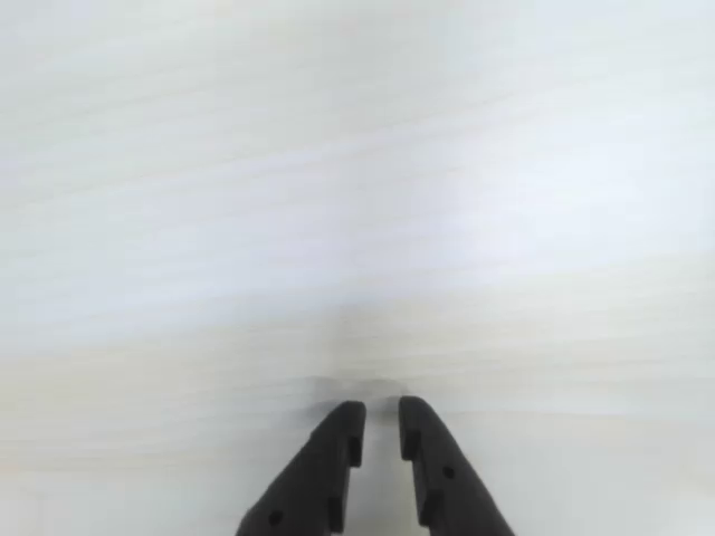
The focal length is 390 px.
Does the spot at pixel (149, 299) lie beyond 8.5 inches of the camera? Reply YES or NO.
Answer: NO
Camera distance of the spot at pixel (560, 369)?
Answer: Estimated at 118 millimetres.
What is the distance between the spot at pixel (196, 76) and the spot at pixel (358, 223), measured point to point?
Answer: Straight line: 76 millimetres.
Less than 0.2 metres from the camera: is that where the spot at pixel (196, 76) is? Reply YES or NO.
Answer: YES
